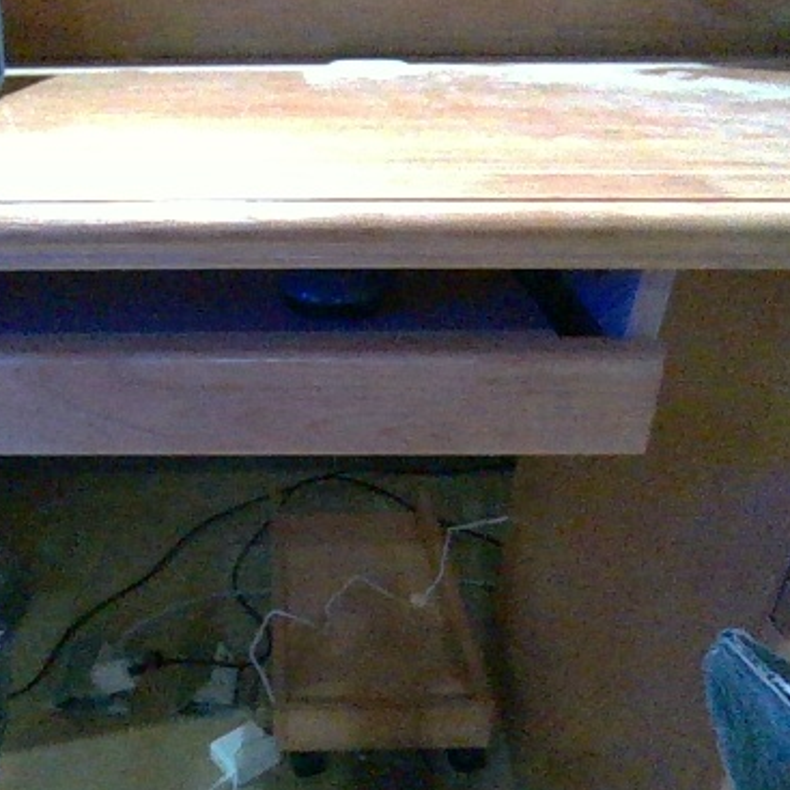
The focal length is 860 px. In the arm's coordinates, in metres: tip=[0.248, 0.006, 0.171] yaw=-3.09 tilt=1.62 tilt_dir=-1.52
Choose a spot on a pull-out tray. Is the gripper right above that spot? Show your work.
Pull-out tray: pixel (132, 386)
Going straight down, the gripper lands at: (346, 756)
Offset right in the picture ≈ -0.070 m
Offset up in the picture ≈ 0.247 m
Picture right, in the arm's axes = (cos(yaw), sin(yaw)) = (cos(-3.09), sin(-3.09)) = (-0.999, -0.052)
Picture up, in the arm's axes = (-sin(yaw), cos(yaw)) = (0.052, -0.999)
Move = offset right · picture right + offset up · picture up = -0.070 · (-0.999, -0.052) + 0.247 · (0.052, -0.999) = (0.083, -0.243) m
Target = tip + move = (0.248, 0.006) + (0.083, -0.243) = (0.331, -0.237) m
Distance to move = √(0.083² + (-0.243)²) = 0.257 m
Lined up (within 0.02 m)? 0.257 ≥ 0.02, so no
